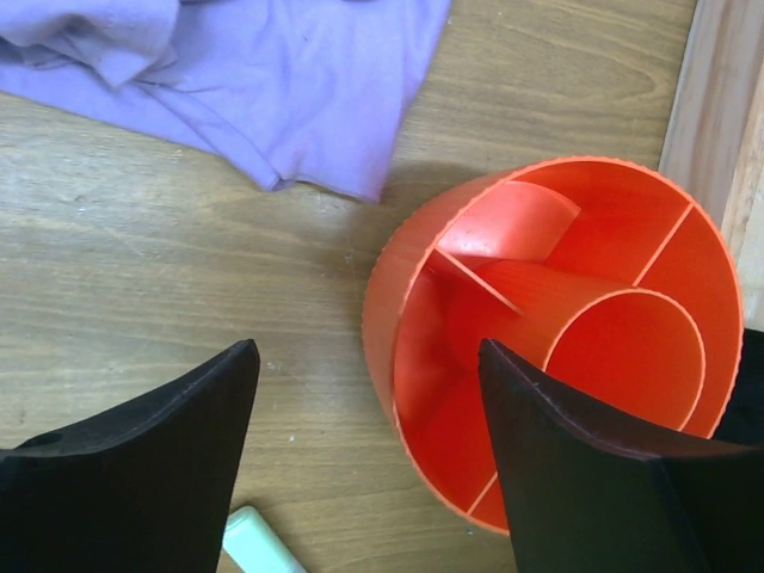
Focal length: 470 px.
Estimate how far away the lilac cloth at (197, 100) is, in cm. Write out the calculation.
True size ≈ 15.9 cm
Edges: (35, 100), (411, 100)
Size in the image = 411 - 35 = 376 px
Depth = focal length × true size / size in the image = 470 × 15.9 / 376 = 19.9 cm
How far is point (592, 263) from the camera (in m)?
0.219
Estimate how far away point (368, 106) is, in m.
0.200
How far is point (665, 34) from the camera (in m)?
0.265
